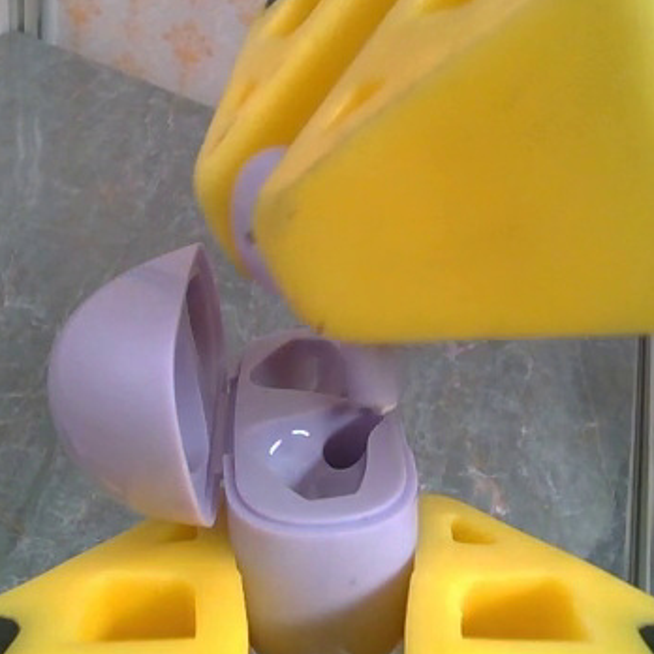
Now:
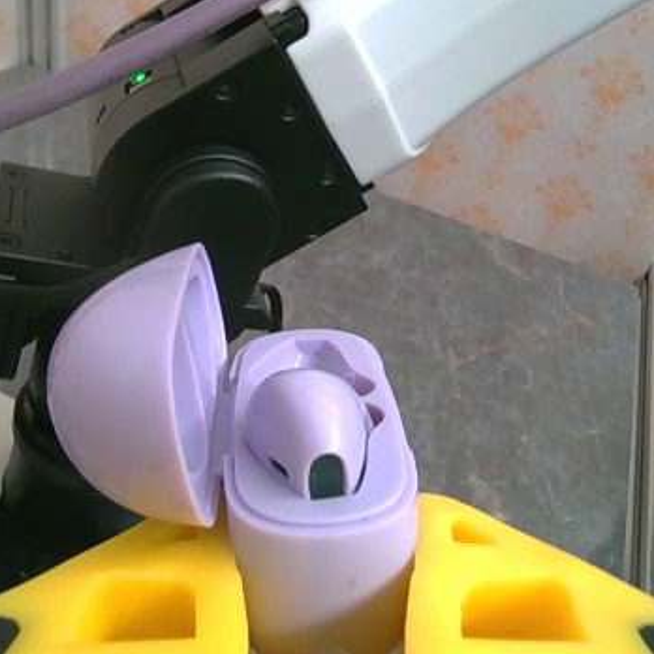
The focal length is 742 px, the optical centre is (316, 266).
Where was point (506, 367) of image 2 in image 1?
[506, 357]
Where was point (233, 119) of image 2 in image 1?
moved
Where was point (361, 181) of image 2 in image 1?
moved
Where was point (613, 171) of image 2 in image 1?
hidden
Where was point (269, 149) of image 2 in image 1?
moved
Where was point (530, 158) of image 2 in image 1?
hidden
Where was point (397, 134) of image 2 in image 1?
moved
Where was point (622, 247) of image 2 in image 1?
hidden
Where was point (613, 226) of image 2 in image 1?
hidden
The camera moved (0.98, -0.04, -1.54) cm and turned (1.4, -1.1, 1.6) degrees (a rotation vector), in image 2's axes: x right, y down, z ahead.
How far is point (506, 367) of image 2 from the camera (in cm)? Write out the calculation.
Same point in image 1: (506, 357)
Lens distortion: small
Corrected for the turn = (506, 357) rotated by (-1.4, 1.1, -1.6) degrees = (525, 370)
Parallax in x = 525 - 506 = 19 px
Pixels from centre = 525 - 316 = 209 px
Depth = (focal length * move right - pixels from centre * move ahead) / parallax = (742 * 0.98 - 209 * (-1.54)) / 19 = (727.16 - (-321.86)) / 19 = 1049.02 / 19 = 55.2 cm
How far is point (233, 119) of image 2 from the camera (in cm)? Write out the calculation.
Same point in image 1: it moved, so can't triangulate
Depth by eye ~ 17.7 cm
